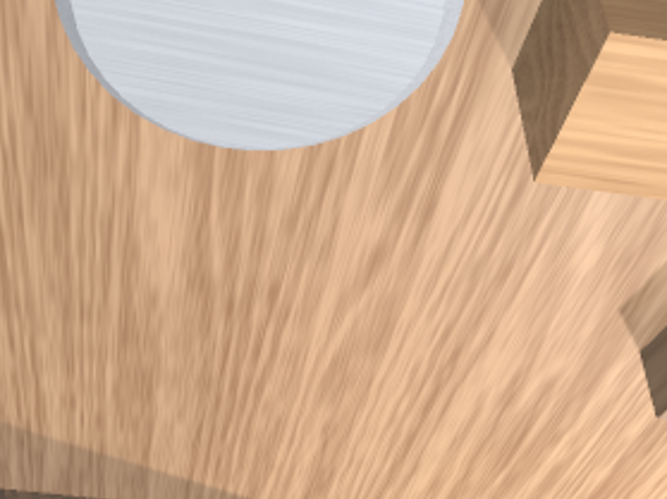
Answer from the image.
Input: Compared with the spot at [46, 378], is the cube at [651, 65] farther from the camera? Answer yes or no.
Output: no
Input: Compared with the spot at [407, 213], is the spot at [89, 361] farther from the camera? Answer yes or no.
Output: yes
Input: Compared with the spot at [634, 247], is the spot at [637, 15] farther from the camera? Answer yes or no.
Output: no
